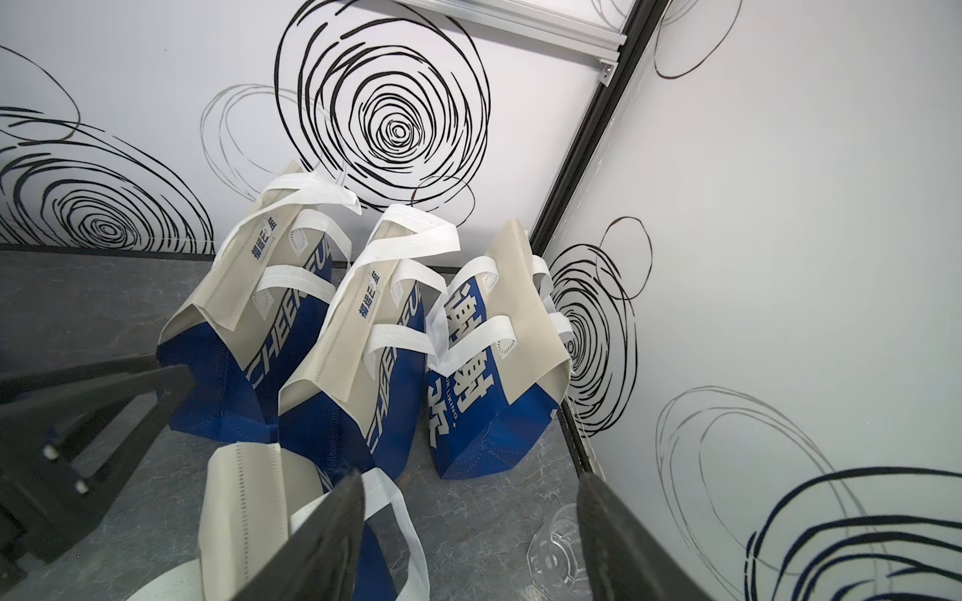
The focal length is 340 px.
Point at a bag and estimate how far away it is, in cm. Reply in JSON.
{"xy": [242, 330], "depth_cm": 28.0}
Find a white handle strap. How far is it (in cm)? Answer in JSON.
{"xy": [312, 220], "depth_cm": 35.3}
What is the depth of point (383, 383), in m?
0.32
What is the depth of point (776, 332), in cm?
31.7
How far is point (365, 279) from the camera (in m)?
0.29
